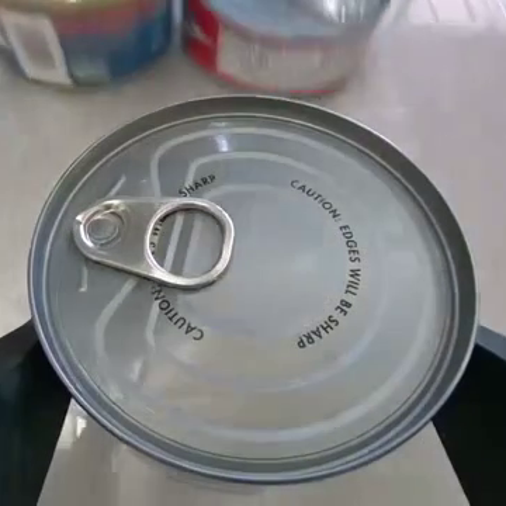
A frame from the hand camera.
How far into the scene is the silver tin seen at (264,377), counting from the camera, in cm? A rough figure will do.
8

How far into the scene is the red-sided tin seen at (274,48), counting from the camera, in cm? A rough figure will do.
16

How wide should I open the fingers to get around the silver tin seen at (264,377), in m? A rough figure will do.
0.08

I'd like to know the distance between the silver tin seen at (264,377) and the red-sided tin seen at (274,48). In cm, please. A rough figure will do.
13

